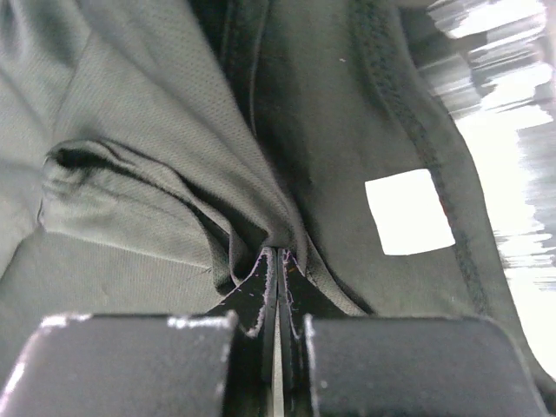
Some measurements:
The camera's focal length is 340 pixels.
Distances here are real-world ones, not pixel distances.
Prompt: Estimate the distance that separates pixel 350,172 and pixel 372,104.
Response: roughly 26 millimetres

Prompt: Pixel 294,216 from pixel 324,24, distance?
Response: roughly 71 millimetres

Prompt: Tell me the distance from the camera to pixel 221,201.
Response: roughly 149 millimetres

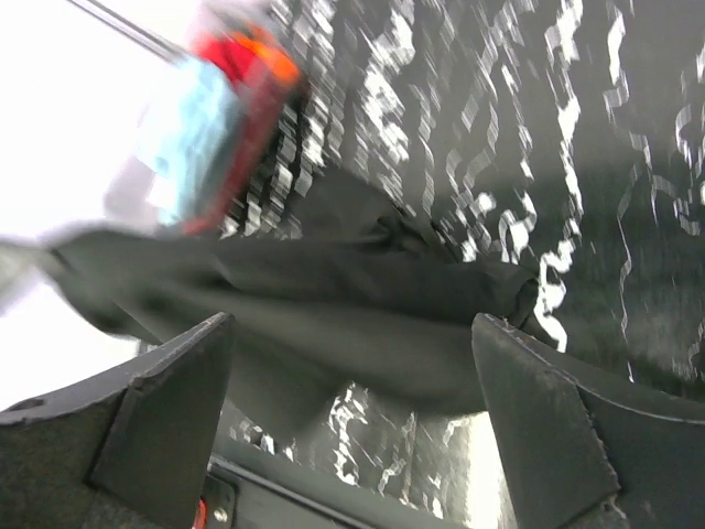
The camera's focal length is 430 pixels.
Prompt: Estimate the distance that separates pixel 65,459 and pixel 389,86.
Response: roughly 523 millimetres

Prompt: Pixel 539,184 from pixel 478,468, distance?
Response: roughly 253 millimetres

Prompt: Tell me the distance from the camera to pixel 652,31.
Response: roughly 348 millimetres

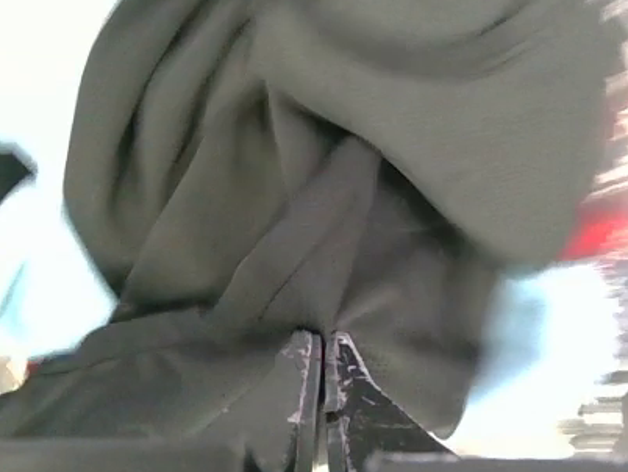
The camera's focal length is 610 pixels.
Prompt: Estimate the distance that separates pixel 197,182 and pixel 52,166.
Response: roughly 62 millimetres

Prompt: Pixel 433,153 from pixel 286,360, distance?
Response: roughly 105 millimetres

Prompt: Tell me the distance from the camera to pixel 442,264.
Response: roughly 217 millimetres

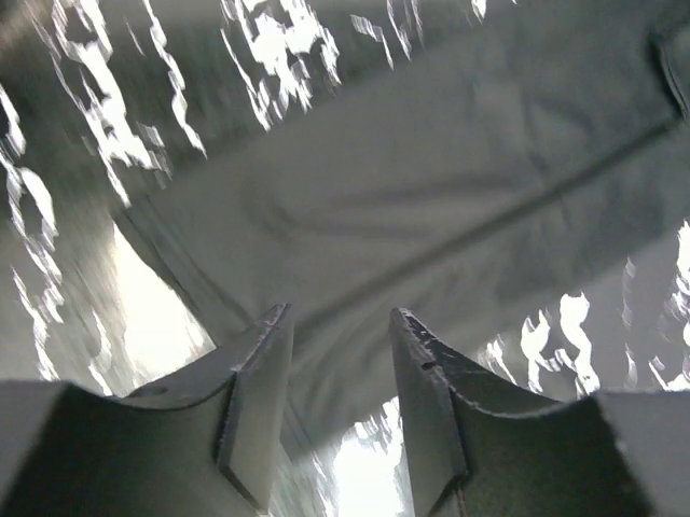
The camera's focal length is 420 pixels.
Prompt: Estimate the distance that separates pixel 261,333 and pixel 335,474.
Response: roughly 266 millimetres

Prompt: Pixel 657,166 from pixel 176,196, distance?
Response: roughly 368 millimetres

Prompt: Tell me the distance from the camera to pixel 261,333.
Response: roughly 113 millimetres

